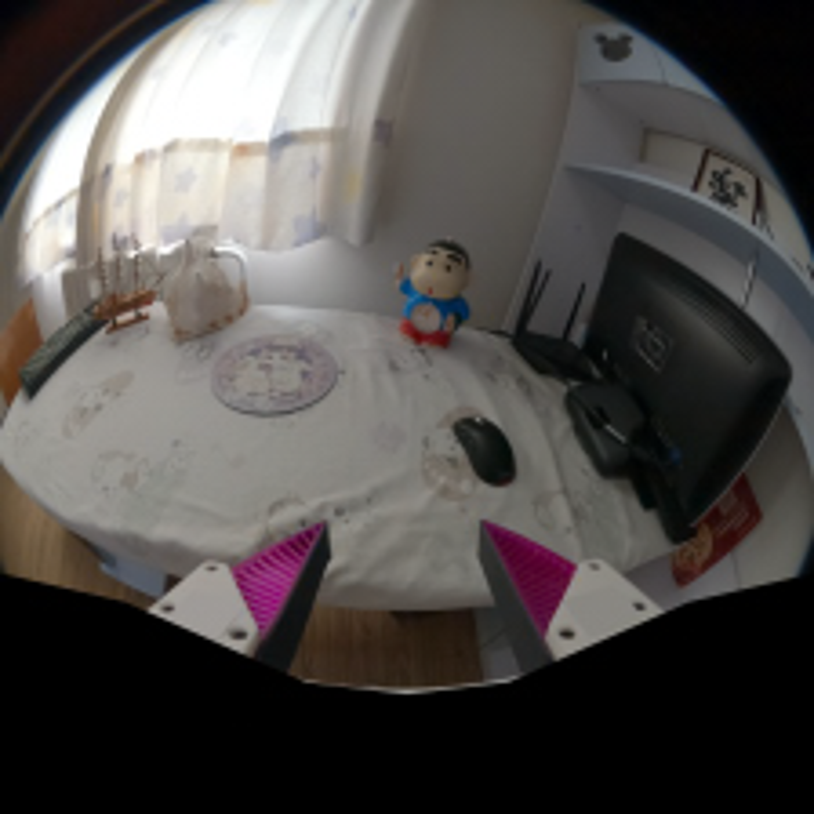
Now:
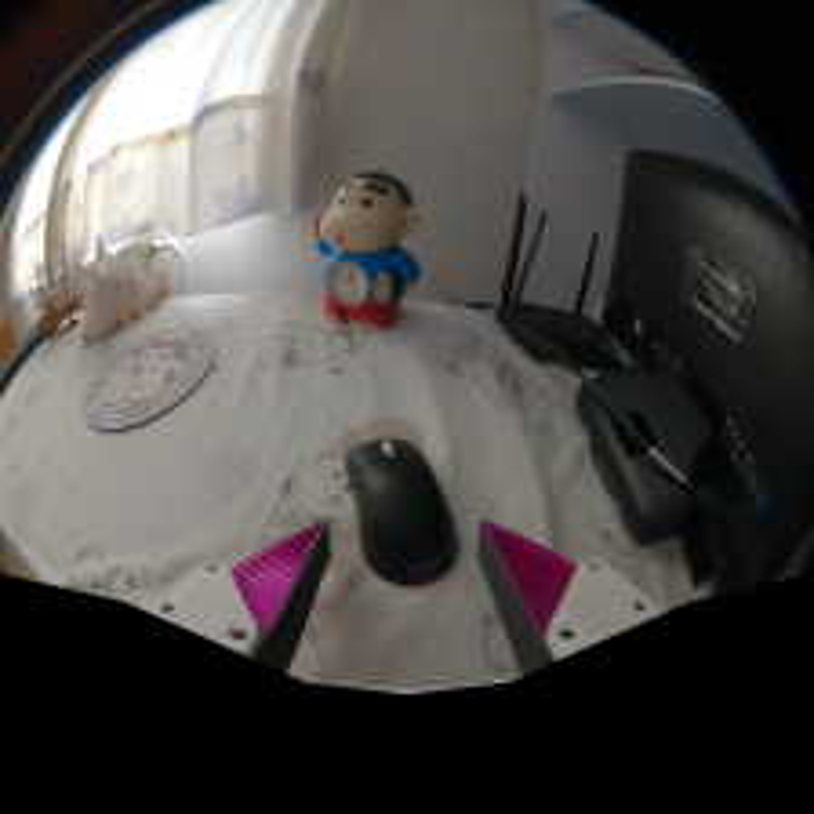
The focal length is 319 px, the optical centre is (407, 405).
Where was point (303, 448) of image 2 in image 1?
[426, 422]
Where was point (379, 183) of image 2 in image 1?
[455, 254]
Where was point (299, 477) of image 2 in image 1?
[430, 437]
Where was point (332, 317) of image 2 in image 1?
[408, 338]
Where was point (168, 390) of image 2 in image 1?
[311, 385]
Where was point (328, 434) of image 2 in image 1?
[437, 414]
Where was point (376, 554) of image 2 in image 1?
[482, 471]
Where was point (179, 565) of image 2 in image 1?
[376, 490]
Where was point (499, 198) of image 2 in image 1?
[513, 245]
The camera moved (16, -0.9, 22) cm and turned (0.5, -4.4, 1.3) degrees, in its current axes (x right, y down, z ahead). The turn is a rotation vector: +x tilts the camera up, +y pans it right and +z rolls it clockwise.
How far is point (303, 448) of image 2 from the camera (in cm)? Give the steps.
In image 1: (426, 422)
Lens distortion: small
Without the rotation = (426, 422) rotated by (-0.5, 4.4, -1.3) degrees = (451, 424)
Shift in x = 451 - 303 = 148 px
Pixels from centre = 451 - 407 = 44 px
Depth = (focal length · move right - pixels from centre · move ahead) / shift = (319 · 16 - 44 · 22) / 148 = (5104 - 968) / 148 = 4136 / 148 = 27.9 cm
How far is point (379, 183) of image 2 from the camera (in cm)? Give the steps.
In image 1: (455, 254)
Lens distortion: too large to triangulate
Depth by eye ≈ 32.0 cm
